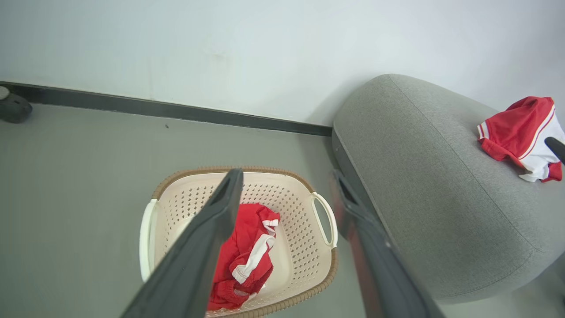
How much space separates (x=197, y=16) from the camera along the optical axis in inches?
16.47

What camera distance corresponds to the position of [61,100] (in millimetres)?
470

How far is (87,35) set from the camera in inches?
15.48

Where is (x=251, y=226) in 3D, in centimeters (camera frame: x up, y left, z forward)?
(-12.4, 6.7, 46.2)

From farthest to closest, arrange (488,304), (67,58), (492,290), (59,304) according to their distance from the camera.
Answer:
(488,304)
(67,58)
(492,290)
(59,304)

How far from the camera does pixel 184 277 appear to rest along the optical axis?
0.062 m

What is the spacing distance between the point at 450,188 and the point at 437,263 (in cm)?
15.0

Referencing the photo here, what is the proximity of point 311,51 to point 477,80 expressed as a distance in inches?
26.91

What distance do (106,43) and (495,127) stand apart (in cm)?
81.7

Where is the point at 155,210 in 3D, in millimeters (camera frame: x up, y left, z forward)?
(-59, 184, 304)

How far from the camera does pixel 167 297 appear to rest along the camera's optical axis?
56mm

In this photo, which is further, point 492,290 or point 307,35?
point 307,35

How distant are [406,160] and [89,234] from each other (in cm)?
64.7

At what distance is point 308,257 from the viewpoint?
434mm

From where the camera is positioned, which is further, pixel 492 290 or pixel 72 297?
pixel 492 290

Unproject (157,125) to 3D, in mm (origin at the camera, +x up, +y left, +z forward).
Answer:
(115, 331, 556)

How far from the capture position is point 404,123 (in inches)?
19.12

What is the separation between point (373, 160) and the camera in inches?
21.48

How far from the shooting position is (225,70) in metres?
0.526

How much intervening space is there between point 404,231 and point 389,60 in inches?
18.81

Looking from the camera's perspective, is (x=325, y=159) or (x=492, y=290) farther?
(x=325, y=159)

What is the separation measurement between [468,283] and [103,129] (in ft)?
2.738

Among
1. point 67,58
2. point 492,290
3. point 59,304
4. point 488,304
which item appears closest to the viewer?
point 59,304
